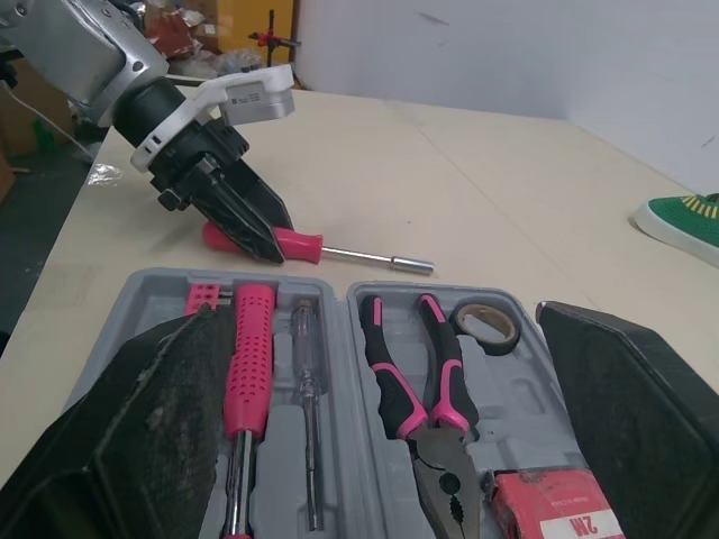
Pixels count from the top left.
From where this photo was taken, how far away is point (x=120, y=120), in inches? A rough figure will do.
11 in
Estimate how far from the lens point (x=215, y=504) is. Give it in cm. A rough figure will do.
17 cm
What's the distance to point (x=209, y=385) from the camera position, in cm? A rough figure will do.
8 cm
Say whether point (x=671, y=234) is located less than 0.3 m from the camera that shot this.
no
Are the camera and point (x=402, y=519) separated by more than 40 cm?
no
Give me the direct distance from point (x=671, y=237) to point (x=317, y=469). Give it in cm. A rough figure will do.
49 cm
